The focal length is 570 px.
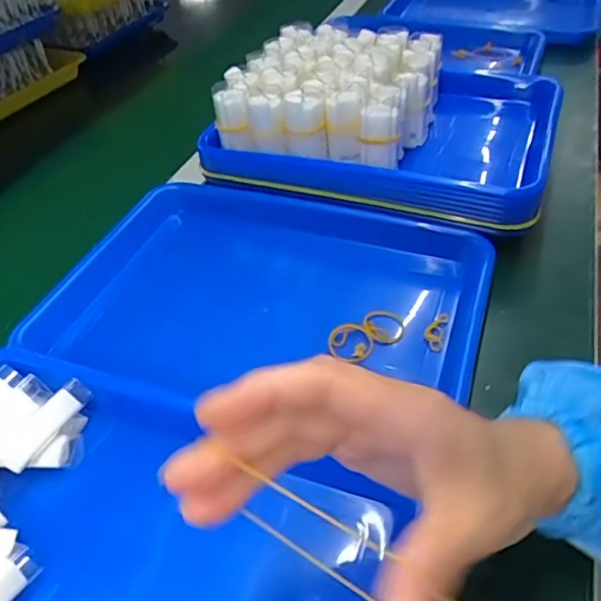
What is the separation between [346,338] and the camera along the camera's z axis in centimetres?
43.2

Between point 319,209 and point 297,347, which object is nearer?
point 319,209

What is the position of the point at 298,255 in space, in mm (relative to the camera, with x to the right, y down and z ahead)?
(-2, -44, 551)

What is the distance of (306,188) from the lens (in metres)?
0.53

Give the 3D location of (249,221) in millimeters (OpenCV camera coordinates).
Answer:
(-49, -75, 543)

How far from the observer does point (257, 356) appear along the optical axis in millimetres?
628

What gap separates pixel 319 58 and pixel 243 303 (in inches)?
10.30

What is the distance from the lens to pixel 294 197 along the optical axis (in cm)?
52.7

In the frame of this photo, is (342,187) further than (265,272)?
No

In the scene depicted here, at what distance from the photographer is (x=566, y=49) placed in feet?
2.77

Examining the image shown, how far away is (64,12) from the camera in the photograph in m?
0.85

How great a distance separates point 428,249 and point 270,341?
0.21m

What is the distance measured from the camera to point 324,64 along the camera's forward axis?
0.56m

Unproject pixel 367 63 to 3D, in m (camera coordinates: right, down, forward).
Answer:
(0.066, -0.234, 0.560)

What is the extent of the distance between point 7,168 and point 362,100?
0.56 meters

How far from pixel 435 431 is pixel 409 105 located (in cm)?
40.5

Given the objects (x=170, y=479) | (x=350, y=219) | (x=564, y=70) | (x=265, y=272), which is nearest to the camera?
(x=170, y=479)

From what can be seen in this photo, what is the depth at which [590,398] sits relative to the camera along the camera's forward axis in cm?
26.7

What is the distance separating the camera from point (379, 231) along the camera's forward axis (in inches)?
19.80

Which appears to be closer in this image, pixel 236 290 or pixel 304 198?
pixel 304 198

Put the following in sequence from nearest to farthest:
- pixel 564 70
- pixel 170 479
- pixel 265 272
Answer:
pixel 170 479
pixel 265 272
pixel 564 70

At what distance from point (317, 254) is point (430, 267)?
0.11m

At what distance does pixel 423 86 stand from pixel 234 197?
0.21 metres
